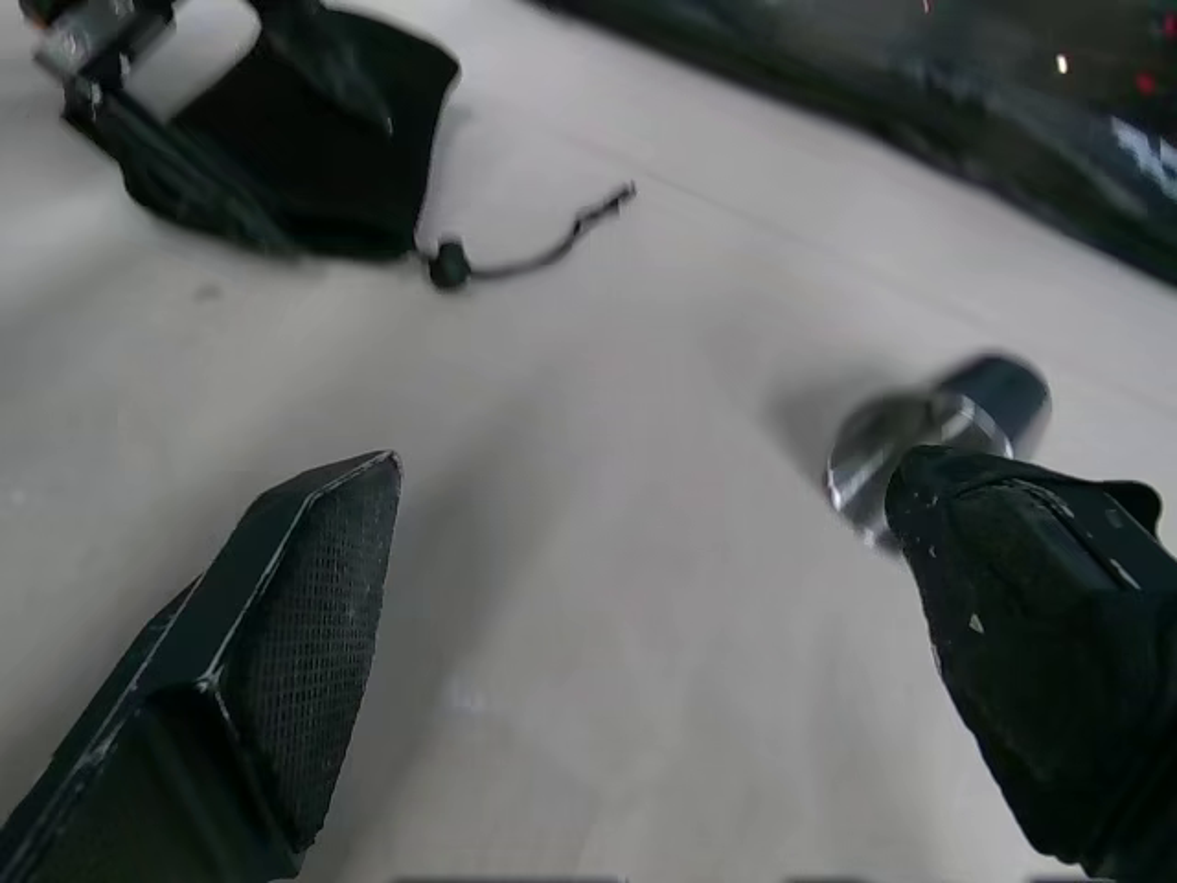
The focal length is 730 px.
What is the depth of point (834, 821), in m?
0.170
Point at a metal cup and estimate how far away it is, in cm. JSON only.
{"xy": [990, 405], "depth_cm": 23.3}
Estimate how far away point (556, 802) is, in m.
0.162
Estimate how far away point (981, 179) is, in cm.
48.1
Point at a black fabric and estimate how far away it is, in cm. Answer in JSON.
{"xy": [1043, 571], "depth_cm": 6.8}
